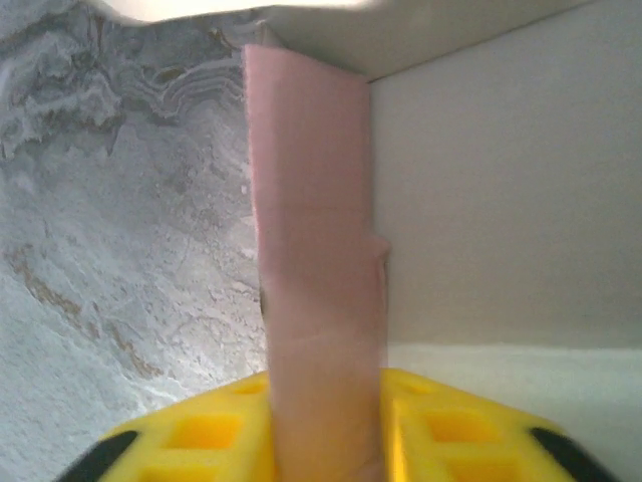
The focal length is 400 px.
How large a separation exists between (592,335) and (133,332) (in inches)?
5.74

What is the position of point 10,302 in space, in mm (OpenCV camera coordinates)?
(-158, 31, 195)

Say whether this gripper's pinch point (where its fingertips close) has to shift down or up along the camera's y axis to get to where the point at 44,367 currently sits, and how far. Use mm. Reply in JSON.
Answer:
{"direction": "down", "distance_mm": 22}

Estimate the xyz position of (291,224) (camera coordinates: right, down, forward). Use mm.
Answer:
(-7, -3, 78)

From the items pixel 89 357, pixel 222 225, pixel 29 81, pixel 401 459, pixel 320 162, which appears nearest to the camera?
pixel 401 459

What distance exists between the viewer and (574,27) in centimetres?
8.2

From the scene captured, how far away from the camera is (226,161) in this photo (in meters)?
0.13

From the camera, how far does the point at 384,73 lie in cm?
10.0

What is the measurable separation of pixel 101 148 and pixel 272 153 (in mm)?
120

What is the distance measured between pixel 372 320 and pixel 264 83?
58 mm

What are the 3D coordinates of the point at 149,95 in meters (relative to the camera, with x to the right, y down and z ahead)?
(-0.066, -0.055, 0.147)

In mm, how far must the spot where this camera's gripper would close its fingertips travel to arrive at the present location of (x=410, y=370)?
20

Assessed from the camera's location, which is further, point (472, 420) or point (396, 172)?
point (396, 172)

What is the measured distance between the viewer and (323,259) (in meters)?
0.08

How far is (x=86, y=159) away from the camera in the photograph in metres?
0.17

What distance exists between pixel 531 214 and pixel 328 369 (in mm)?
55

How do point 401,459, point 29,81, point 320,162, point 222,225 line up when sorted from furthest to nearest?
point 29,81, point 222,225, point 320,162, point 401,459

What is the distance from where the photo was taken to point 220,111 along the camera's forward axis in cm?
13.0

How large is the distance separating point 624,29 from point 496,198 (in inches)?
1.59

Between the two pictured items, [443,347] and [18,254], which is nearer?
[443,347]

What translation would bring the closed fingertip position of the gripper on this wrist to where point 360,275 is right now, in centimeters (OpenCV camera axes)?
(0.7, -2.7, 0.0)

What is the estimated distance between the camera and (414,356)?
3.82 inches

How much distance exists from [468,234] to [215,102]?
0.09m

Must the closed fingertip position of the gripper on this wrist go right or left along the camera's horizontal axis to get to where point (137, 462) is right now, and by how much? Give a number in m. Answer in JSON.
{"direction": "left", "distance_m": 0.028}

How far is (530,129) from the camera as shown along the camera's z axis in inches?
3.38

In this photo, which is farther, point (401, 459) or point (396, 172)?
point (396, 172)

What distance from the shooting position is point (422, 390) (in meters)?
0.08
